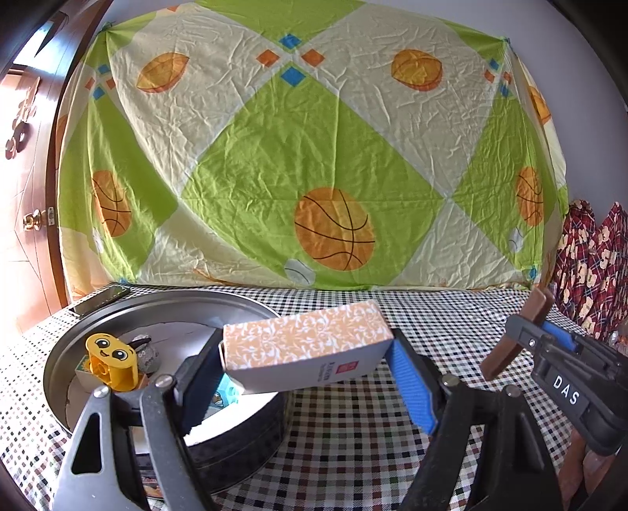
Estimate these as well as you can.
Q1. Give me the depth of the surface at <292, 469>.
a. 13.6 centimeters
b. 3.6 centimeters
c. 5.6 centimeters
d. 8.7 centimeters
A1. a. 13.6 centimeters

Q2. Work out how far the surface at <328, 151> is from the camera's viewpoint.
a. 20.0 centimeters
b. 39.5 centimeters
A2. b. 39.5 centimeters

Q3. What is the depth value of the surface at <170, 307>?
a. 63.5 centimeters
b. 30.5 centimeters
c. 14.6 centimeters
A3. b. 30.5 centimeters

